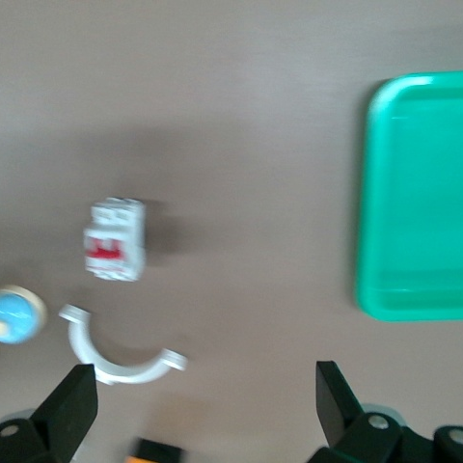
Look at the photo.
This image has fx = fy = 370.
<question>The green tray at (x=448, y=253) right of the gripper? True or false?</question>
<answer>true</answer>
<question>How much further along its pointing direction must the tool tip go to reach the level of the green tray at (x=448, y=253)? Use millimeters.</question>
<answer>262 mm</answer>
